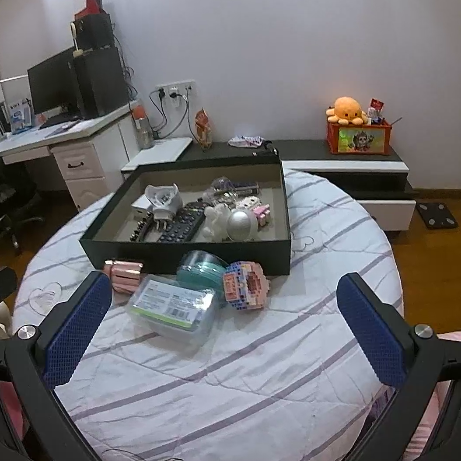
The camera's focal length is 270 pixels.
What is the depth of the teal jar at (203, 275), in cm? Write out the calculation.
Actual size: about 4.2 cm
Opposite edges: (198, 290), (211, 254)
Size in the image = sqrt((211 - 198)^2 + (290 - 254)^2) = 38 px
Depth = focal length * actual size / size in the image = 270 * 4.2 / 38 = 29.8 cm
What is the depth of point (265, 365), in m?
0.215
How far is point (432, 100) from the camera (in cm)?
115.9
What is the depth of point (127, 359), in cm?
23.2
